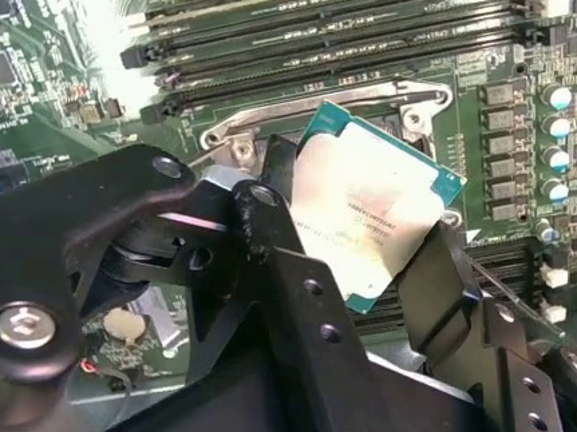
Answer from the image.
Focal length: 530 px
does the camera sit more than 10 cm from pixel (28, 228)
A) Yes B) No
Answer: B
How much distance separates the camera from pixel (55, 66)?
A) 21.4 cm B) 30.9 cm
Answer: A
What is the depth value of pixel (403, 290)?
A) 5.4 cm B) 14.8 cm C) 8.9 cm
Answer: B
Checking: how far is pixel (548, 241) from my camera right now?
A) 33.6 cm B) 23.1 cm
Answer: B
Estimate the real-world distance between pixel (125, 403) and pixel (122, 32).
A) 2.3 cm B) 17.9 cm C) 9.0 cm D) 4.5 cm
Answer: B
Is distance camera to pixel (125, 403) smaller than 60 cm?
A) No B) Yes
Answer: B
